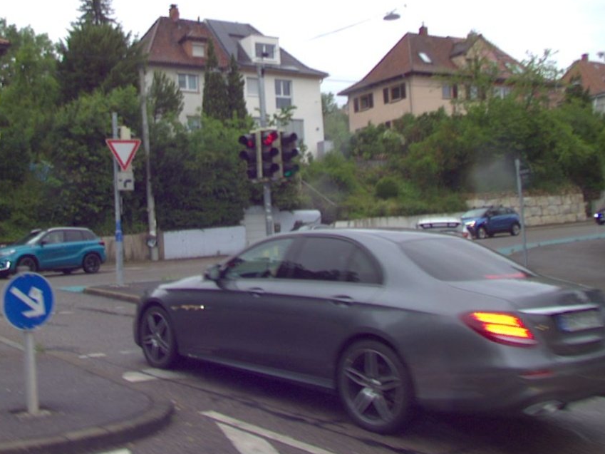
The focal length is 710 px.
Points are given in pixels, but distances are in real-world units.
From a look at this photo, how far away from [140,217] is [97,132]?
458 cm

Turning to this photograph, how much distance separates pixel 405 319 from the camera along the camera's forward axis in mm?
5110

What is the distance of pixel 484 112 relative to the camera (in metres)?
53.7

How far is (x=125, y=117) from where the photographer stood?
36045mm

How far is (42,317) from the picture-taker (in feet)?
39.5

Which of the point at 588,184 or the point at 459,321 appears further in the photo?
the point at 588,184

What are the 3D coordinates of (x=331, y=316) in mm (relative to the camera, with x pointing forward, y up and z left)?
(5517, -662, -201)

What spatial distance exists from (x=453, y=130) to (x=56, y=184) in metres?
31.8

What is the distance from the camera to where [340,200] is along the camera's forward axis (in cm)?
4504

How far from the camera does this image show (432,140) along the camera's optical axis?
164 ft

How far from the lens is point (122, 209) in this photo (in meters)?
33.9

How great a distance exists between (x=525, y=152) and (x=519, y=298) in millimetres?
53214

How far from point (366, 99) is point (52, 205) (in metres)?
39.2

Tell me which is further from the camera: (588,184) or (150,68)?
(588,184)

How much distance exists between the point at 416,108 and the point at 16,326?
5329 centimetres

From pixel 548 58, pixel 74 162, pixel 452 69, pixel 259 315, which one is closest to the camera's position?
pixel 259 315

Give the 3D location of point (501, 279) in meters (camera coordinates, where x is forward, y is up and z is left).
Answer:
(5.35, -0.36, -1.38)

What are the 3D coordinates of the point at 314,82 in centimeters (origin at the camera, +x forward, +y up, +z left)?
(5483, 1071, -79)

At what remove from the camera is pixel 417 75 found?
60.7 meters

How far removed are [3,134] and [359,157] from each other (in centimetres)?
3365

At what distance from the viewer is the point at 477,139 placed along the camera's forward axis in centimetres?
5112

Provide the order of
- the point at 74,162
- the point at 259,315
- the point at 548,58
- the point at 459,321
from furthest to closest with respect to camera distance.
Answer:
the point at 548,58, the point at 74,162, the point at 259,315, the point at 459,321

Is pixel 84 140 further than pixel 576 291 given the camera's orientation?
Yes
